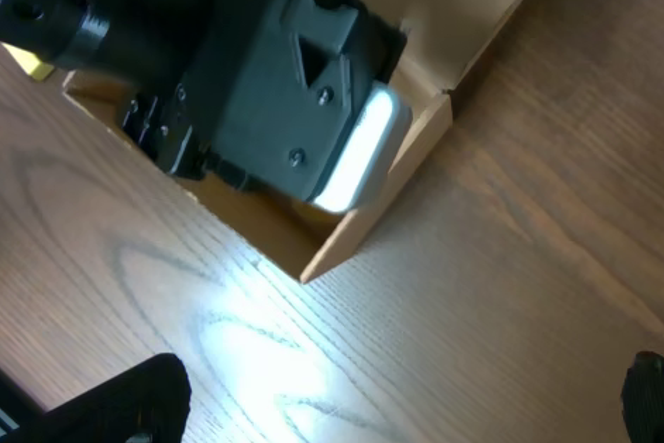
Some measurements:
To line up with the box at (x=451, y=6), the gripper must shift right.
In the gripper's frame, the box sits relative to its pointing line, up or down, at 75 millimeters up.
The box lies ahead of the gripper tips, along the gripper axis, by 186 millimeters.
